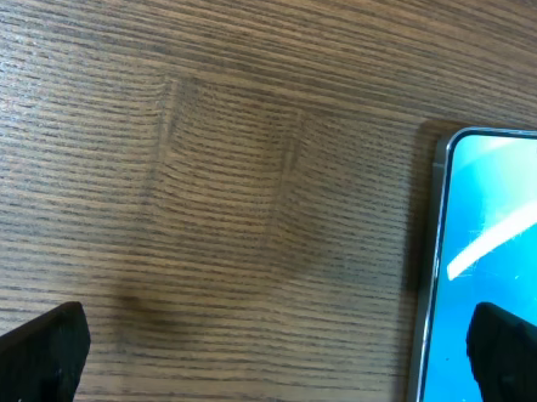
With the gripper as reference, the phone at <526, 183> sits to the right.
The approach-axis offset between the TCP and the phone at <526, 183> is 5 cm.
